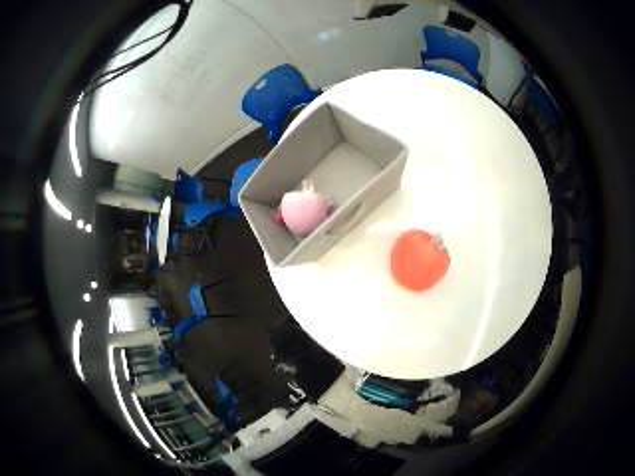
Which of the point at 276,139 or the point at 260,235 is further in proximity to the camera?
the point at 276,139

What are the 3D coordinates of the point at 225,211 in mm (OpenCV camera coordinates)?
(-520, -132, 774)

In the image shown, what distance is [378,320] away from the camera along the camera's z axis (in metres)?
0.327

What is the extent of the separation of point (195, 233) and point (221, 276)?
1069 mm

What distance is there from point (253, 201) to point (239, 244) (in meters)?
1.596

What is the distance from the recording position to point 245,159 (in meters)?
1.872

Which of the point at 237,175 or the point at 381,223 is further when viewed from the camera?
the point at 237,175

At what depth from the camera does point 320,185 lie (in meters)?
0.425

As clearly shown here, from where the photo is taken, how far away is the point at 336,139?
1.265 ft

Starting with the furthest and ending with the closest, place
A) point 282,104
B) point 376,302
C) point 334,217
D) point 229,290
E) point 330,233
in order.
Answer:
point 229,290 > point 282,104 > point 376,302 > point 330,233 > point 334,217

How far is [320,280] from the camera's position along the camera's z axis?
407 mm

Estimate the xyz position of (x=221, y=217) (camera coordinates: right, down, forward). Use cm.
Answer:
(-142.3, -25.5, 201.5)

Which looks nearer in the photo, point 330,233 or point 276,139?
point 330,233

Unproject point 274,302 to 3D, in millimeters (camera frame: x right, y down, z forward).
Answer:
(-427, 721, 1454)

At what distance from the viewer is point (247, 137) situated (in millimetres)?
1943

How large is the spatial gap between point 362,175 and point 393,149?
0.141 metres

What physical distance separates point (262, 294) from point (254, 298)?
15.0 centimetres

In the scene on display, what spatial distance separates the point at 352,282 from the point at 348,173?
294 millimetres

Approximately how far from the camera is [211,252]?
2060 mm

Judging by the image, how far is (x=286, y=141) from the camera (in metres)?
0.315

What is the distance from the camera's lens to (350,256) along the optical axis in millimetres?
377

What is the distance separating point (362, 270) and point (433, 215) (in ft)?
0.731

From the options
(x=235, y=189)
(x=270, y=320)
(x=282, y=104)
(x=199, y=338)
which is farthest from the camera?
(x=199, y=338)
